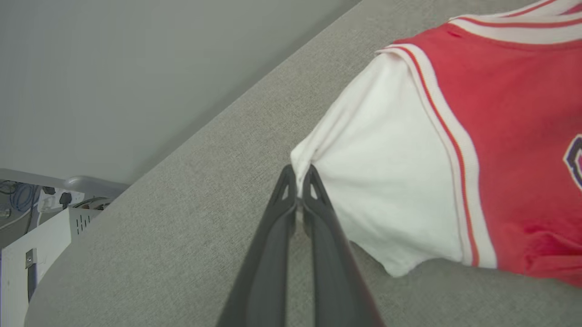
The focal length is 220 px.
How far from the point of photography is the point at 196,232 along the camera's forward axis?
0.197m

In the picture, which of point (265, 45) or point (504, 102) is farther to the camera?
point (265, 45)

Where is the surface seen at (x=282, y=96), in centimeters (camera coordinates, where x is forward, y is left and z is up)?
(23.3, 0.9, 6.3)

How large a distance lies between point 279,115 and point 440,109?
13.6 centimetres

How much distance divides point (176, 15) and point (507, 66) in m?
0.397

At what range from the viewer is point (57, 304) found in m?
0.216

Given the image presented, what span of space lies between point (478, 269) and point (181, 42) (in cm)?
45.1

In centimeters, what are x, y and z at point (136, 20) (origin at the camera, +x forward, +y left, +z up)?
(29.7, 21.6, 18.8)

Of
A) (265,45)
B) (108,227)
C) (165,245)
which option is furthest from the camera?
(265,45)

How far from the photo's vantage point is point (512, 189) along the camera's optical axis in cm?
14.0

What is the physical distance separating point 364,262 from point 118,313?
0.728ft

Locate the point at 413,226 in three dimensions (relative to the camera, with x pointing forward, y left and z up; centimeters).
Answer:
(14.2, -7.9, -4.6)

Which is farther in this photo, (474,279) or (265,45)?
(265,45)

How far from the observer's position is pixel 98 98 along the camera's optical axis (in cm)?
34.5

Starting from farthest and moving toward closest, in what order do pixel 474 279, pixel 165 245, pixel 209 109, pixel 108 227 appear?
pixel 209 109
pixel 108 227
pixel 165 245
pixel 474 279

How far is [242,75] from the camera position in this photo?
466 millimetres

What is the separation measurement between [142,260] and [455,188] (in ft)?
0.881

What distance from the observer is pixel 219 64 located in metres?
0.422

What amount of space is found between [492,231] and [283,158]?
0.521 ft

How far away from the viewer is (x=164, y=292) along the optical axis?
185mm

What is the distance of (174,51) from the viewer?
14.12 inches

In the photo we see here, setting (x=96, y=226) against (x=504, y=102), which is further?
(x=96, y=226)

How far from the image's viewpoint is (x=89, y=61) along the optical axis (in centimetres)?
30.0
